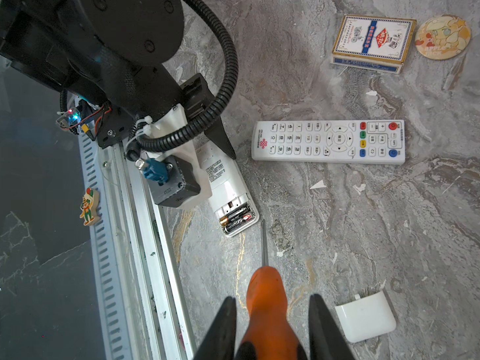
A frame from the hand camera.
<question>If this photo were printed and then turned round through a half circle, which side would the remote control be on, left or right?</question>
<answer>left</answer>
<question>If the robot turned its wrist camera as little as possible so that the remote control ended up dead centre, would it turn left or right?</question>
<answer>right</answer>
